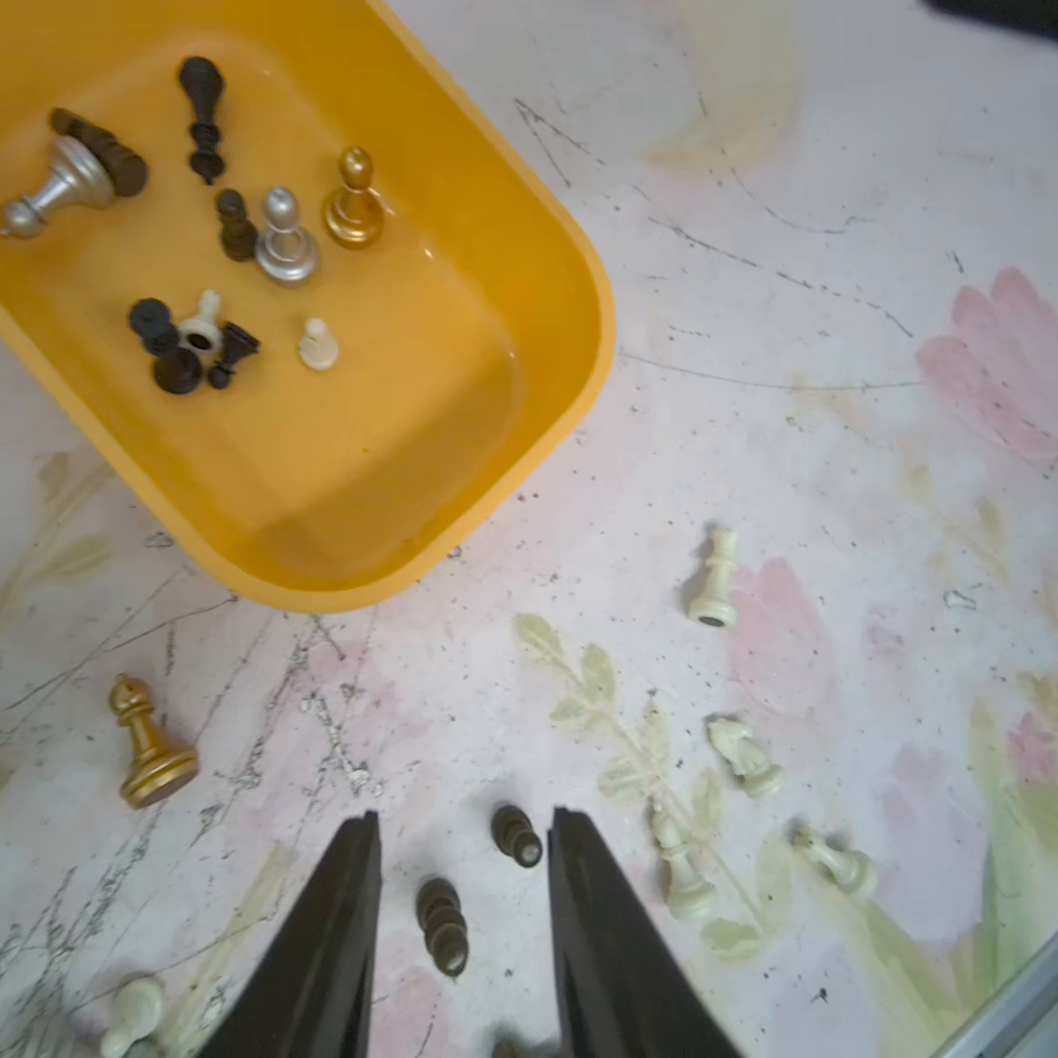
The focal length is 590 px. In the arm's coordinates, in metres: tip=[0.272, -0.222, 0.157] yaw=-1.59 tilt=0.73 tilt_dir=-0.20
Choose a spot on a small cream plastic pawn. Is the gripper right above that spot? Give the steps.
Small cream plastic pawn: pixel (709, 607)
Going straight down, the gripper lands at: (408, 747)
Gap right in the picture ≈ 0.123 m
Gap up in the picture ≈ 0.050 m
Picture right, in the arm's axes = (cos(yaw), sin(yaw)) = (cos(-1.59), sin(-1.59)) = (-0.019, -1.000)
Picture up, in the arm's axes = (-sin(yaw), cos(yaw)) = (1.000, -0.019)
Move = gap right × picture right + gap up × picture up = 0.123 × (-0.019, -1.000) + 0.050 × (1.000, -0.019) = (0.048, -0.124) m
Goal = tip + move = (0.272, -0.222) + (0.048, -0.124) = (0.320, -0.346) m
Length of the move = √(0.048² + (-0.124)²) = 0.133 m
Lined up (within 0.02 m)? 0.133 ≥ 0.02, so no
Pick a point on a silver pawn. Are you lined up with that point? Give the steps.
Silver pawn: pixel (286, 251)
Going straight down, the gripper lands at: (408, 747)
Gap right in the picture ≈ -0.054 m
Gap up in the picture ≈ 0.181 m
Picture right, in the arm's axes = (cos(yaw), sin(yaw)) = (cos(-1.59), sin(-1.59)) = (-0.019, -1.000)
Picture up, in the arm's axes = (-sin(yaw), cos(yaw)) = (1.000, -0.019)
Move = gap right × picture right + gap up × picture up = -0.054 × (-0.019, -1.000) + 0.181 × (1.000, -0.019) = (0.182, 0.051) m
Goal = tip + move = (0.272, -0.222) + (0.182, 0.051) = (0.454, -0.171) m
Length of the move = √(0.182² + 0.051²) = 0.189 m
Lined up (within 0.02 m)? 0.189 ≥ 0.02, so no
